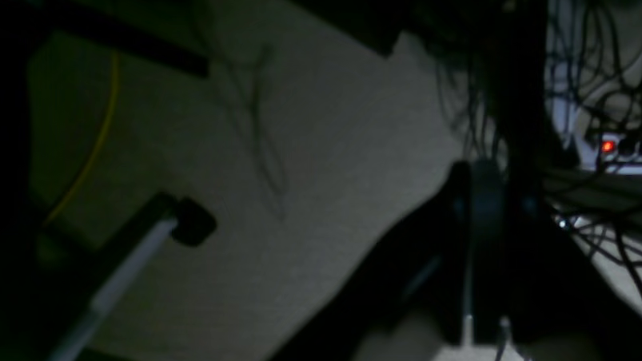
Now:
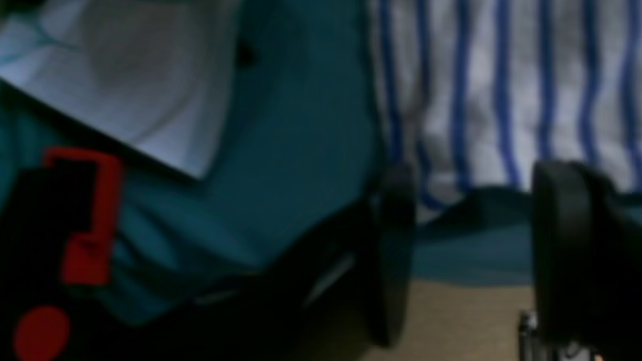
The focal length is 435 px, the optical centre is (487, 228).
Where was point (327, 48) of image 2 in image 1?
out of view
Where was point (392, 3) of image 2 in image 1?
out of view
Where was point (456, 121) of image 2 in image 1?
out of view
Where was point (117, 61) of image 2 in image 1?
out of view
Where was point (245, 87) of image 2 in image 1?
out of view
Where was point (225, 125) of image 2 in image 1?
out of view
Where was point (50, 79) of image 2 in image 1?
out of view
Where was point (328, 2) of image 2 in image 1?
out of view
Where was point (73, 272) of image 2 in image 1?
out of view
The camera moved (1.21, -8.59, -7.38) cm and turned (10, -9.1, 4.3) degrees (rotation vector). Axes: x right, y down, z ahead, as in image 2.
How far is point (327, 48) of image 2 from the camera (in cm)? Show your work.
In image 1: out of view, so can't triangulate
Depth by eye ≈ 18.3 cm
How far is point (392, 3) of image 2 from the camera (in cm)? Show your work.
In image 1: out of view, so can't triangulate
Depth by eye ≈ 17.9 cm
